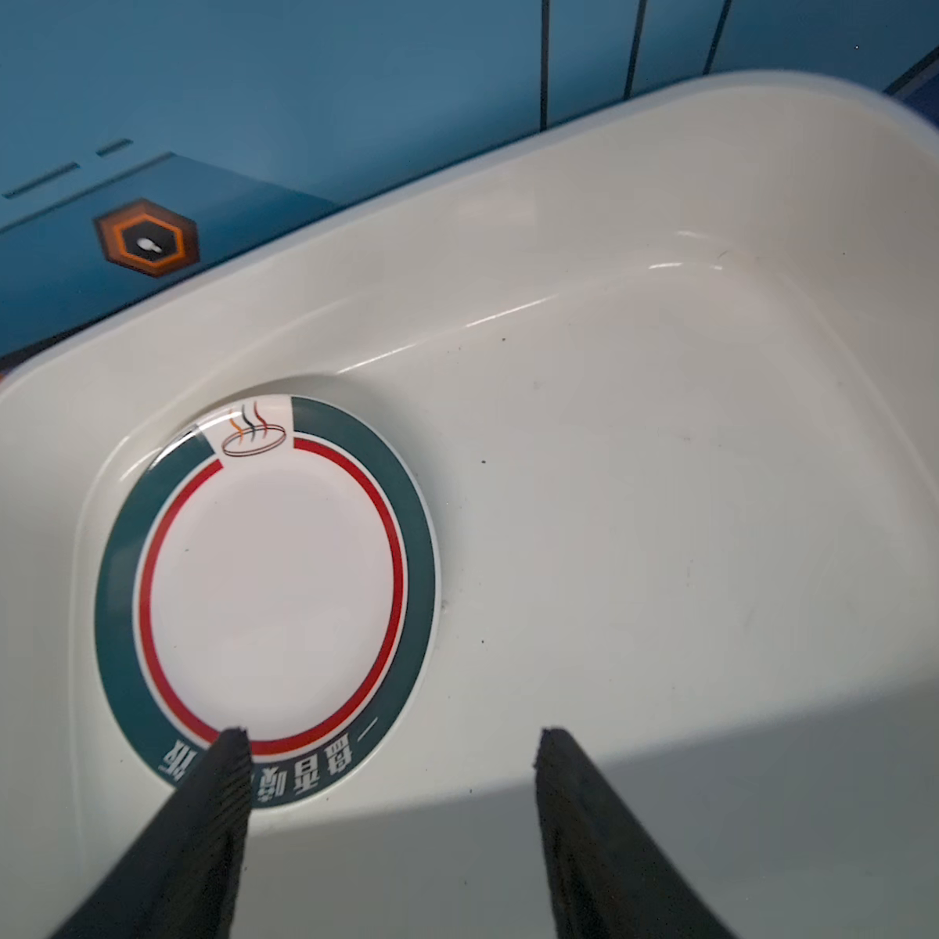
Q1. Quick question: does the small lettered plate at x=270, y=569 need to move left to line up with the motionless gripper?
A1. No

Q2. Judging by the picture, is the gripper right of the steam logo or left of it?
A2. Right

